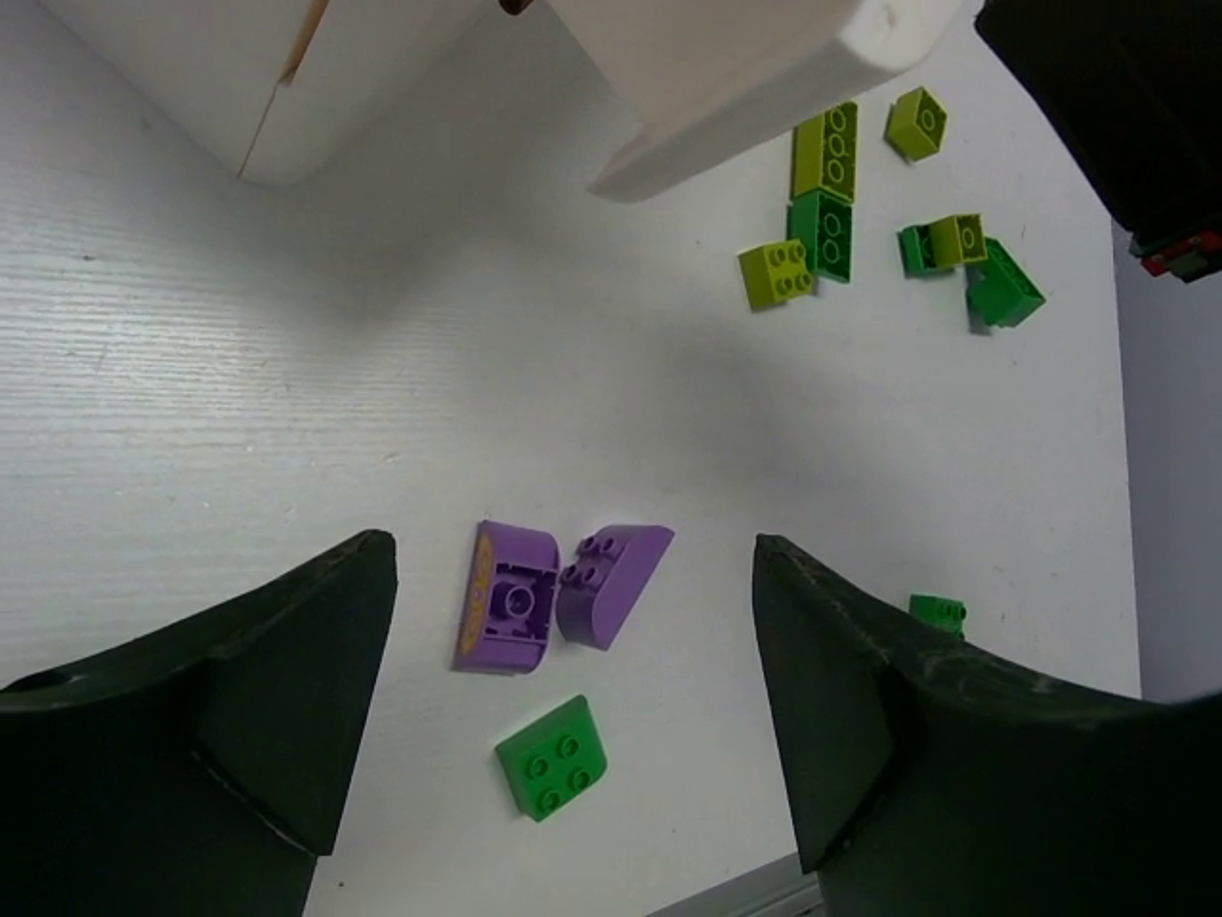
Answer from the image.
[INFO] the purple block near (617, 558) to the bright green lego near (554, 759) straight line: 9.0 cm
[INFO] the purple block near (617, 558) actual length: 5.9 cm
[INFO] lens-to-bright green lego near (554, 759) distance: 32.2 cm
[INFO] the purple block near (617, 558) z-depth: 33.0 cm
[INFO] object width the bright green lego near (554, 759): 4.4 cm
